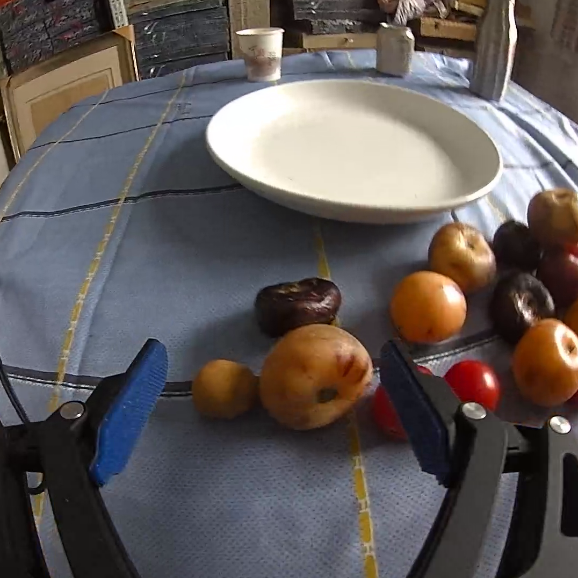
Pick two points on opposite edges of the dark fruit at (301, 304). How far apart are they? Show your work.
Actual size ≈ 4.2 cm
Edges: (255, 316), (341, 294)
Size in pixels = √((341 − 255)² + (316 − 294)²) = 89 px
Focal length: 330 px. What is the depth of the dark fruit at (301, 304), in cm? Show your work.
Depth = focal length × actual size ÷ size in pixels = 330 × 4.2 ÷ 89 = 15.6 cm
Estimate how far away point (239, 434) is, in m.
0.133
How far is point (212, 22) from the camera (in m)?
1.046
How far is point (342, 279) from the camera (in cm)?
19.0
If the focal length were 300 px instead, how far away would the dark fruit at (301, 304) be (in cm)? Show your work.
Depth = focal length × actual size ÷ size in pixels = 300 × 4.2 ÷ 89 = 14.2 cm
